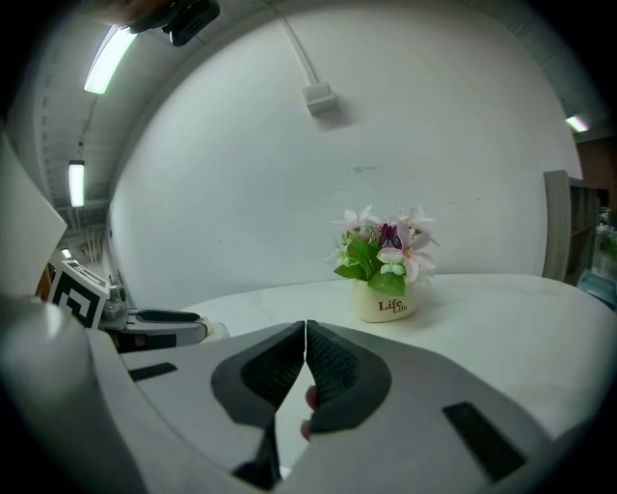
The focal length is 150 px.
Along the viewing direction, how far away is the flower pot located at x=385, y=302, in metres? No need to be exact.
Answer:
0.21 meters.
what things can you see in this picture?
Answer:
there's a pot of pink and white flowers on a white table, a white wall with a small box on it, ceiling lights, a black-and-white square marker, a grey shelf and the gripper's jaws.
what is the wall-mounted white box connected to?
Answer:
it's connected to a white conduit that runs up the wall above it.
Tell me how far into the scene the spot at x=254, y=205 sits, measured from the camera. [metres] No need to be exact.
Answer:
0.47 meters.
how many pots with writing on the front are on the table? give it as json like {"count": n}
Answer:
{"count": 1}
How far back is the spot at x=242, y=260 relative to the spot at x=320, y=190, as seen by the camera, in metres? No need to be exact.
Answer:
0.12 meters.
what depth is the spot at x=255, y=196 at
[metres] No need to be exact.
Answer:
0.46 meters.
